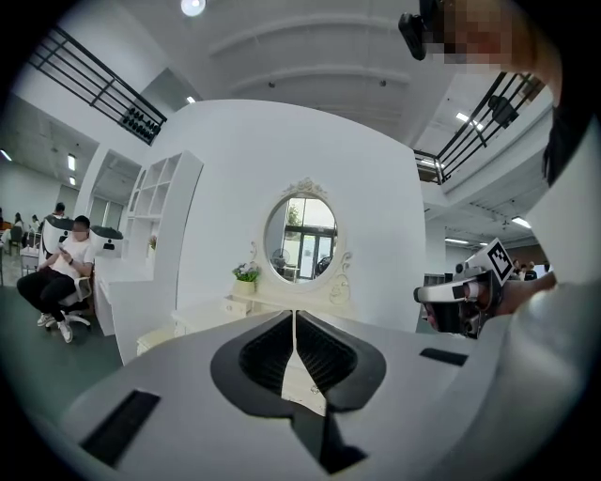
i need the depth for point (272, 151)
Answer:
Approx. 39.6 inches
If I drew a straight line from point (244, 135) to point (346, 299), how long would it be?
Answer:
Approx. 62.7 inches
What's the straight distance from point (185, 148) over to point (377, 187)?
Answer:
Approx. 84.0 inches
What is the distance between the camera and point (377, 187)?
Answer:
Approx. 32.5 inches
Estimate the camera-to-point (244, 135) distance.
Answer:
Approx. 44.2 inches
